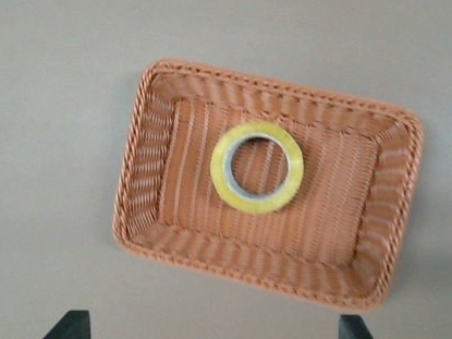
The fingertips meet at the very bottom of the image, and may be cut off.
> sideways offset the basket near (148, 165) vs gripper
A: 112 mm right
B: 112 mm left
B
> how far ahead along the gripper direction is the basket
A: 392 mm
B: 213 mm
A
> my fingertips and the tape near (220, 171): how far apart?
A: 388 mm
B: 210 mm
A
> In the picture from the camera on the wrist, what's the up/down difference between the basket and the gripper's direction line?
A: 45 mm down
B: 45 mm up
B
